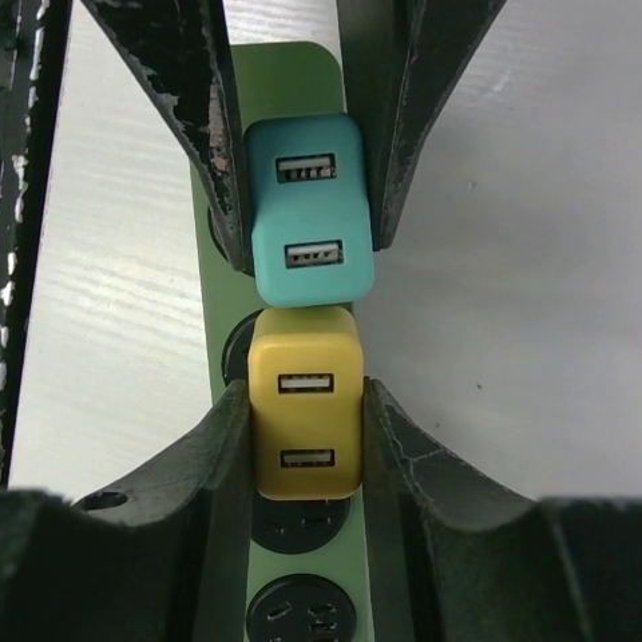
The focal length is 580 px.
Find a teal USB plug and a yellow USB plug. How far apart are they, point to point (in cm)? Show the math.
Teal USB plug: pixel (310, 237), depth ≈ 12.1 cm
Yellow USB plug: pixel (306, 355), depth ≈ 12.7 cm
Gap across the image ≈ 2.5 cm
Depth gap = 12.7 - 12.1 = 0.6 cm
Straight-line distance = sqrt(gap across the image^2 + depth gap^2) = sqrt(2.5^2 + 0.6^2) = 2.6 cm
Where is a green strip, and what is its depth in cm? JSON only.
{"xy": [286, 72], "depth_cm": 16.1}
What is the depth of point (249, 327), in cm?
17.1
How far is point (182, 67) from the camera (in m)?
0.082
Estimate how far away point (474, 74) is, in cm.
19.0
